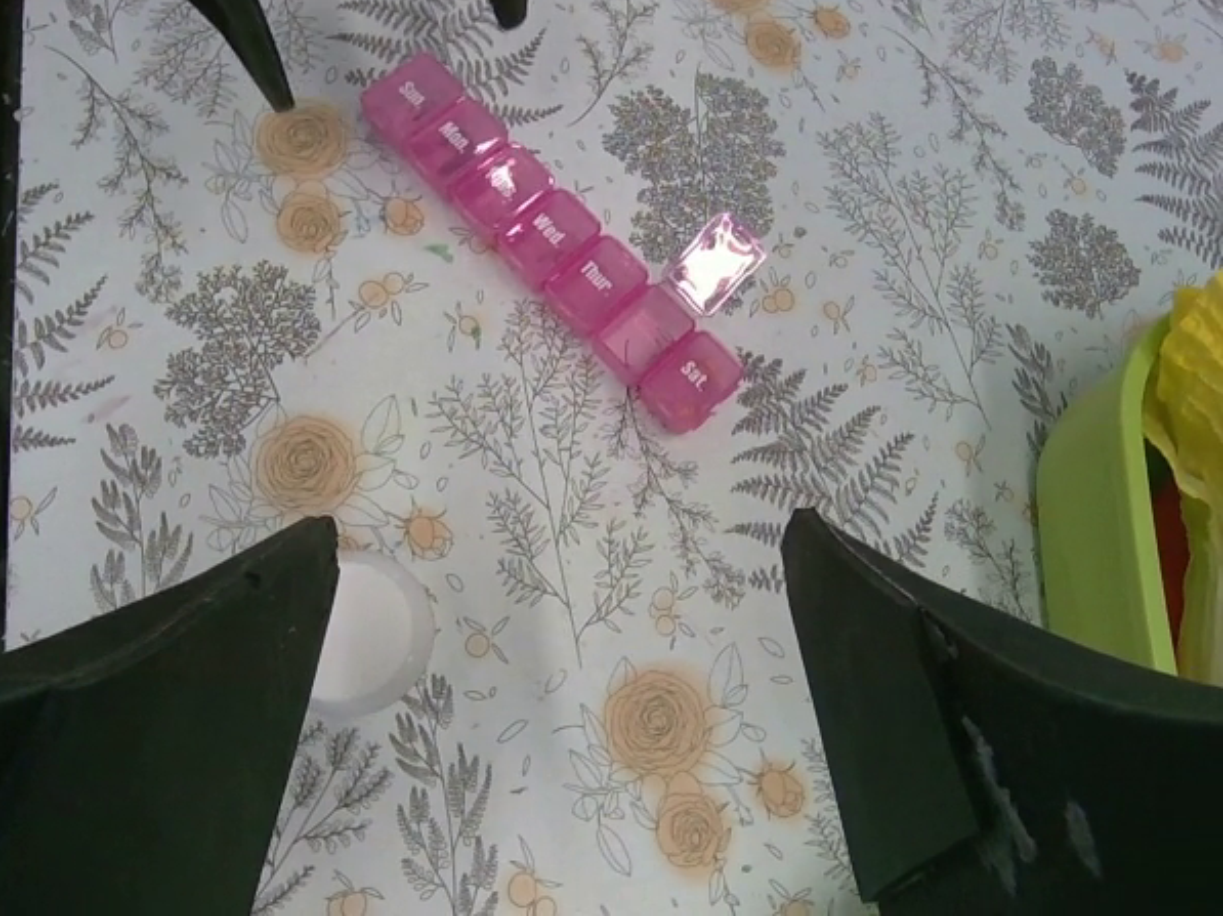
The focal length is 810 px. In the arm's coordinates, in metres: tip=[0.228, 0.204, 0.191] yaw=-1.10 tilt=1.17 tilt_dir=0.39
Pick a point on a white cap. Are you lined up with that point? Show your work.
White cap: at (377, 640)
Where the gripper would land if it went straight down: (486, 608)
Offset right in the image ≈ -0.037 m
Offset up in the image ≈ -0.016 m
Image right, in the arm's axes = (cos(yaw), sin(yaw)) = (cos(-1.10), sin(-1.10)) = (0.454, -0.891)
Image up, in the arm's axes = (-sin(yaw), cos(yaw)) = (0.891, 0.454)
Move = offset right × image right + offset up × image up = -0.037 × (0.454, -0.891) + (-0.016) × (0.891, 0.454) = (-0.031, 0.026) m
Goal = tip + move = (0.228, 0.204) + (-0.031, 0.026) = (0.197, 0.230) m
Length of the move = √((-0.031)² + 0.026²) = 0.040 m
Lined up (within 0.02 m)? 0.040 ≥ 0.02, so no
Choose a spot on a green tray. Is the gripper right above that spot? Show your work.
Green tray: at (1092, 490)
Where the gripper would land if it went straight down: (486, 608)
Offset right in the image ≈ 0.228 m
Offset up in the image ≈ 0.043 m
Image right, in the arm's axes = (cos(yaw), sin(yaw)) = (cos(-1.10), sin(-1.10)) = (0.454, -0.891)
Image up, in the arm's axes = (-sin(yaw), cos(yaw)) = (0.891, 0.454)
Move = offset right × image right + offset up × image up = 0.228 × (0.454, -0.891) + 0.043 × (0.891, 0.454) = (0.142, -0.184) m
Goal = tip + move = (0.228, 0.204) + (0.142, -0.184) = (0.370, 0.020) m
Length of the move = √(0.142² + (-0.184)²) = 0.232 m
Lined up (within 0.02 m)? 0.232 ≥ 0.02, so no
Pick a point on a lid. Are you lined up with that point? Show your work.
Lid: at (724, 255)
Where the gripper would land if it went straight down: (486, 608)
Offset right in the image ≈ 0.103 m
Offset up in the image ≈ 0.160 m
Image right, in the arm's axes = (cos(yaw), sin(yaw)) = (cos(-1.10), sin(-1.10)) = (0.454, -0.891)
Image up, in the arm's axes = (-sin(yaw), cos(yaw)) = (0.891, 0.454)
Move = offset right × image right + offset up × image up = 0.103 × (0.454, -0.891) + 0.160 × (0.891, 0.454) = (0.189, -0.019) m
Goal = tip + move = (0.228, 0.204) + (0.189, -0.019) = (0.417, 0.185) m
Length of the move = √(0.189² + (-0.019)²) = 0.190 m
Lined up (within 0.02 m)? 0.190 ≥ 0.02, so no
